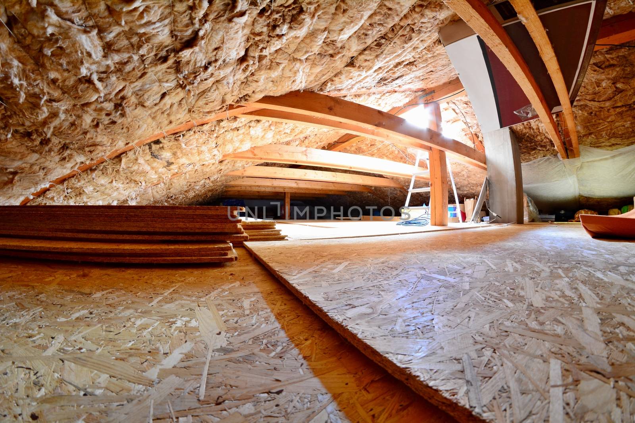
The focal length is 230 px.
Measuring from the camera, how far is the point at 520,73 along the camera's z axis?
1.71 m

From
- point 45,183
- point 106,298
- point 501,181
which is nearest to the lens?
point 106,298

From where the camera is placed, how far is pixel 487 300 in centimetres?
69

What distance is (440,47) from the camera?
2365 millimetres

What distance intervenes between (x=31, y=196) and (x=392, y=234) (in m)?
3.87

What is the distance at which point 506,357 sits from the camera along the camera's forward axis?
0.44 metres

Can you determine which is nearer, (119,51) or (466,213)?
(119,51)

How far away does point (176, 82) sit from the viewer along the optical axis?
1.57 meters

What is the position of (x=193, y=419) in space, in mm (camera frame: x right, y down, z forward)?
(-208, 350, 393)

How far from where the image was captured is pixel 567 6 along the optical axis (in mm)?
1295

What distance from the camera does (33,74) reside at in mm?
1175

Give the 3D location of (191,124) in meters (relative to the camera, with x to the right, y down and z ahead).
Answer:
(-1.38, -0.95, 2.54)

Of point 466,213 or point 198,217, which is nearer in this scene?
point 198,217

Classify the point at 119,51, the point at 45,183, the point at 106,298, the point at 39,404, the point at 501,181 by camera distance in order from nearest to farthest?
the point at 39,404, the point at 106,298, the point at 119,51, the point at 45,183, the point at 501,181

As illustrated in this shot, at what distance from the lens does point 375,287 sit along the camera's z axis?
844 mm

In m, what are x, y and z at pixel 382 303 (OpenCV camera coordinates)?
(0.19, 0.28, 0.70)

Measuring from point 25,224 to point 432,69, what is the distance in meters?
4.15

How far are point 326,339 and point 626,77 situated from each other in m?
5.21

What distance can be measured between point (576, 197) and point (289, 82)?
275 inches

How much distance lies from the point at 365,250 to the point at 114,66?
72.3 inches

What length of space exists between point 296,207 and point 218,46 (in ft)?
28.0

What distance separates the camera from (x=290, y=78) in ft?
6.42
